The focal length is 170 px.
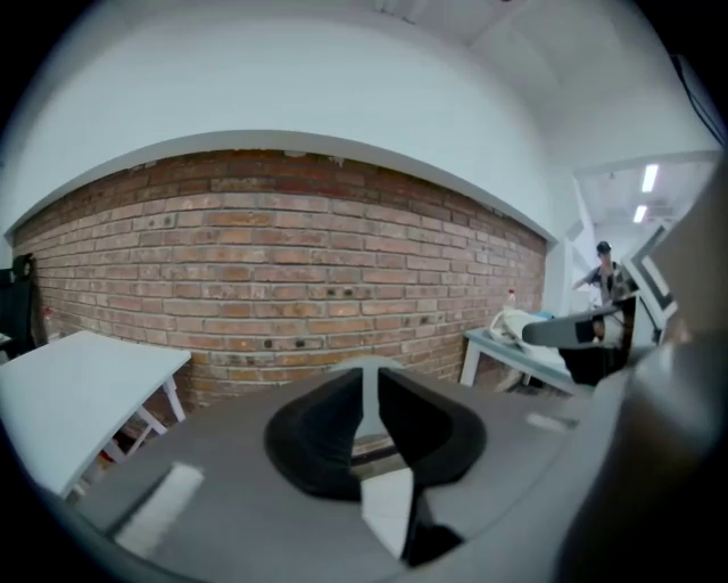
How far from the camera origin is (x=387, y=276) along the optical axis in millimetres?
638

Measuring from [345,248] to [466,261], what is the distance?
1.975 feet

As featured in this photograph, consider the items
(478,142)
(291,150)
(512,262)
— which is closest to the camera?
(291,150)

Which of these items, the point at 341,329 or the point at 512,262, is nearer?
the point at 341,329

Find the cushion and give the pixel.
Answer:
(389, 509)

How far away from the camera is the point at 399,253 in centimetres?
64.5

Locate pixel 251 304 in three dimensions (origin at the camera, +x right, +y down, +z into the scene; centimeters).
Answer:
(-36.8, 5.6, 49.6)

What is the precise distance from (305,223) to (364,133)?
1.106ft

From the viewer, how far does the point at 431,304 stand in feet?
2.367

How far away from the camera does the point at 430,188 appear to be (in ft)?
2.163

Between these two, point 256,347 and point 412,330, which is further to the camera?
point 412,330

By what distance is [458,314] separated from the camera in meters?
0.789

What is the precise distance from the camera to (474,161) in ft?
1.861

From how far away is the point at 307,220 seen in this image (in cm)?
52.6

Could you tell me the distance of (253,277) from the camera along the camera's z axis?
1.610 feet

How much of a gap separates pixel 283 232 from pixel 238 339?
0.391 meters

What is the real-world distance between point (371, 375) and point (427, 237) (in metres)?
0.565

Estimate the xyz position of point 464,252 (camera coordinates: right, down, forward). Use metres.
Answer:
(0.483, -0.171, 0.759)
